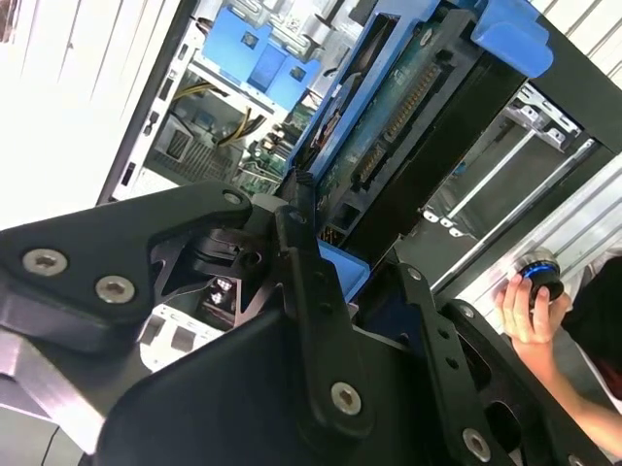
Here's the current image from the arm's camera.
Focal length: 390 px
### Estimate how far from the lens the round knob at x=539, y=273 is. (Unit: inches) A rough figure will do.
About 22 inches.

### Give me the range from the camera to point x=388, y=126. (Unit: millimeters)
About 116 millimeters.

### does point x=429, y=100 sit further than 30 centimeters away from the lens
No.

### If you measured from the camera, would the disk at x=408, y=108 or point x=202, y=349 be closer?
Point x=202, y=349.

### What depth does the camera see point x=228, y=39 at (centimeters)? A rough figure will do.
About 28 centimeters.

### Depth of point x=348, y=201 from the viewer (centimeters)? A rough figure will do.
About 12 centimeters.

